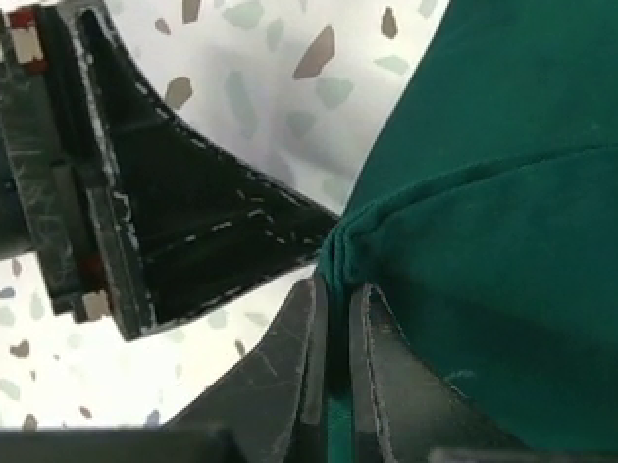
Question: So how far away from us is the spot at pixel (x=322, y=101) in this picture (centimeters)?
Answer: ~32.6cm.

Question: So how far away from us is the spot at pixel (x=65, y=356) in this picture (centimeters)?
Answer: ~43.8cm.

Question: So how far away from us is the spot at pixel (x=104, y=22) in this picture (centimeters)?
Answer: ~21.1cm.

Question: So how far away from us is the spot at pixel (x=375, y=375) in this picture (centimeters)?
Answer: ~9.8cm.

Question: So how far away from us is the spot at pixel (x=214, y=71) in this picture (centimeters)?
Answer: ~35.7cm.

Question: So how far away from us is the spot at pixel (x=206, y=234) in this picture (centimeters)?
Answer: ~25.0cm.

